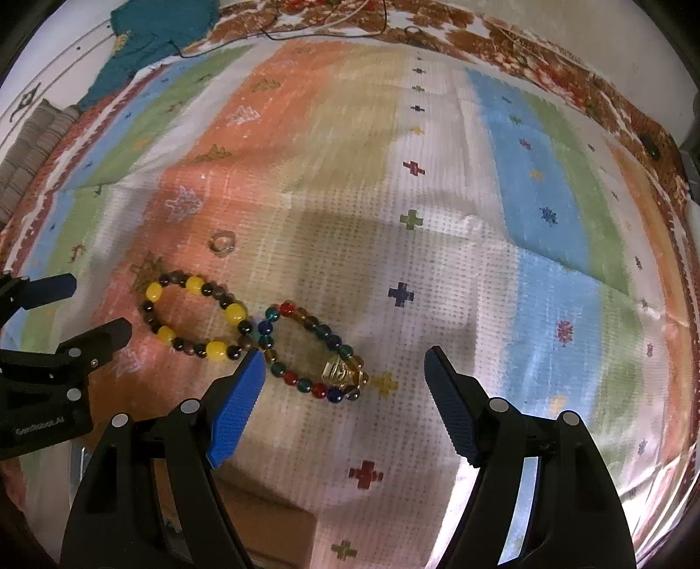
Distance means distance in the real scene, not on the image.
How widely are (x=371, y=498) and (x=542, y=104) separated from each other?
58.5 cm

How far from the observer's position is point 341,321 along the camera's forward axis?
163 mm

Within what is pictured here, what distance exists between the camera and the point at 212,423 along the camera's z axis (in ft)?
0.22

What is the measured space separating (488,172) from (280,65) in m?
0.32

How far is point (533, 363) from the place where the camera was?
0.15 metres

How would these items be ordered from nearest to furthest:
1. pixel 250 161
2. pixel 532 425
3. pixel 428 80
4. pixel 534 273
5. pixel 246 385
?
pixel 532 425, pixel 246 385, pixel 534 273, pixel 250 161, pixel 428 80

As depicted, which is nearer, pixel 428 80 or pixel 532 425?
pixel 532 425

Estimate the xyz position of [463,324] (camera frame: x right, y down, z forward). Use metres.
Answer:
(0.073, 0.024, 0.161)

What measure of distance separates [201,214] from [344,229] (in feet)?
0.39

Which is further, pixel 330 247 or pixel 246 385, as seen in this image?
pixel 330 247

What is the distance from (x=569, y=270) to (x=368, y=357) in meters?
0.19

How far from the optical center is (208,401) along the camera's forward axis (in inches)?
2.96

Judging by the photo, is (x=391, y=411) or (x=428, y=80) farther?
(x=428, y=80)

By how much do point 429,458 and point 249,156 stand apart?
27.0 centimetres

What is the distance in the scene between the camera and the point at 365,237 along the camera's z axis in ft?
0.60

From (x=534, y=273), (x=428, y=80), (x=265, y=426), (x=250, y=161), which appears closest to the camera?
(x=265, y=426)

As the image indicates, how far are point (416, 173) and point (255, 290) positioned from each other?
6.07 inches

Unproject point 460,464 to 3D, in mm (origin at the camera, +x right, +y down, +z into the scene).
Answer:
(68, 109, 128)

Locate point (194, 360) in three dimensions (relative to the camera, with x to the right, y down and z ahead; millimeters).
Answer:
(-101, 49, 151)

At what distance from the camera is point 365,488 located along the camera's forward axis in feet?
0.41

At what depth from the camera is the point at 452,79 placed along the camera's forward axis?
287 millimetres

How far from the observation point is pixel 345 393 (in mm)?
147

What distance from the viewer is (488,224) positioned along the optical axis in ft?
0.58
